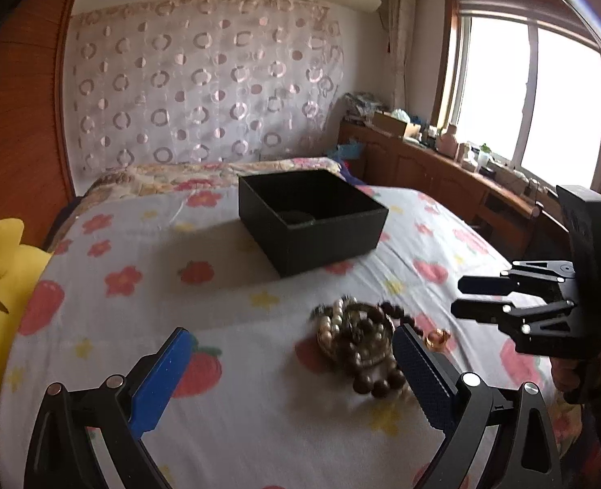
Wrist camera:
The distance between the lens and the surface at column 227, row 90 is 1645 mm.
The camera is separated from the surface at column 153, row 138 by 1607 mm.
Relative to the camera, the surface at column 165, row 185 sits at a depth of 1009 mm.
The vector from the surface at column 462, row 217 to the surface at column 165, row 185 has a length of 1572 mm.
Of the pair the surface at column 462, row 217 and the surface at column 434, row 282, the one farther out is the surface at column 462, row 217.
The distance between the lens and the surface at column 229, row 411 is 126 mm.
